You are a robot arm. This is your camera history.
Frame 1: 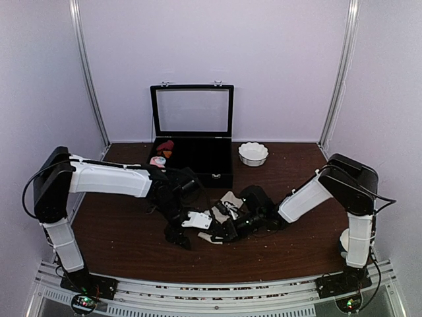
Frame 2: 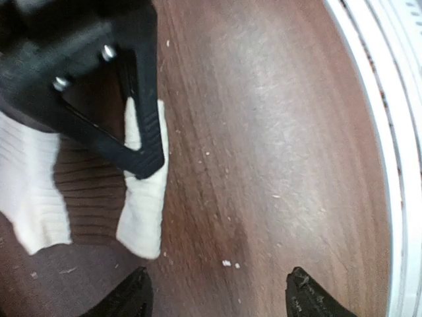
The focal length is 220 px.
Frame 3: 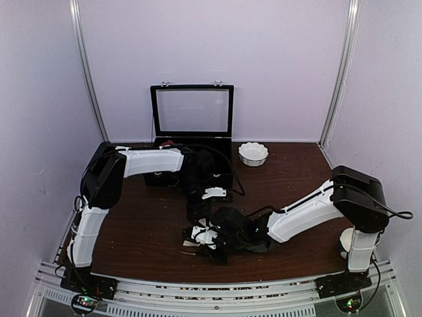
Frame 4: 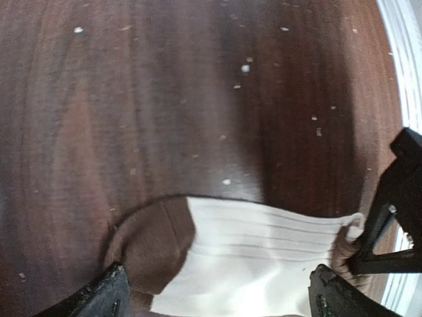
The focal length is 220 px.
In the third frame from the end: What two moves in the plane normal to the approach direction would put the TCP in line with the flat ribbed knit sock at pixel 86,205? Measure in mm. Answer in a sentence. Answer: Slide 85 mm to the left and 12 mm up.
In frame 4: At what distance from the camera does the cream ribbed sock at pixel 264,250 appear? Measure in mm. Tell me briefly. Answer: Around 118 mm.
